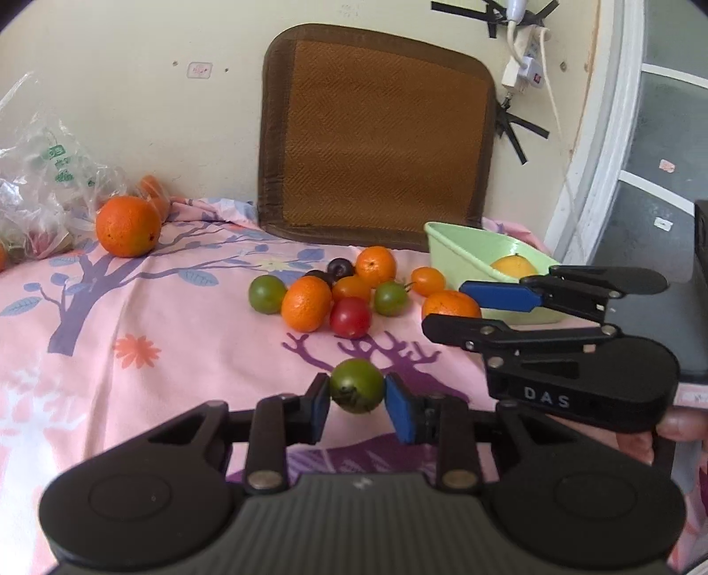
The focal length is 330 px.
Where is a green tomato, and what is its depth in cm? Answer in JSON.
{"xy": [357, 386], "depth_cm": 14.5}
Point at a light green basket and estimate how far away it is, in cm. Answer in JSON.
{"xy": [463, 252], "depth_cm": 30.3}
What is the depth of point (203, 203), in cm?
41.1
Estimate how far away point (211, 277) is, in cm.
26.9
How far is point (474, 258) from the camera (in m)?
0.291
